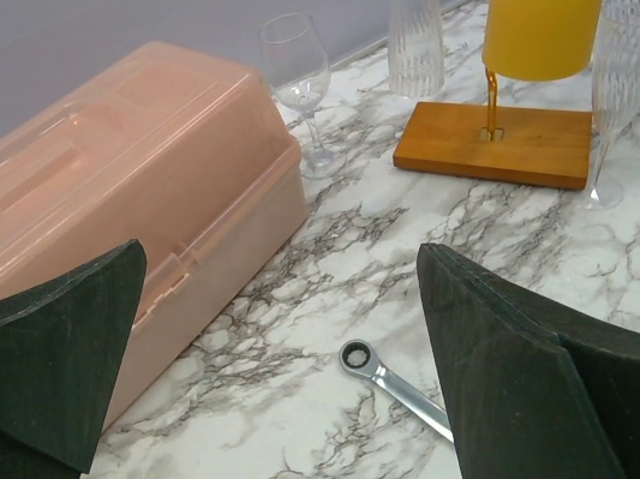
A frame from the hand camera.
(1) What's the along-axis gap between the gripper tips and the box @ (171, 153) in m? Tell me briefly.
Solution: Something like 0.199 meters.
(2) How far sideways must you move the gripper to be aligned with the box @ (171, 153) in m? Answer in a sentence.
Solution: It comes to 0.104 meters to the left.
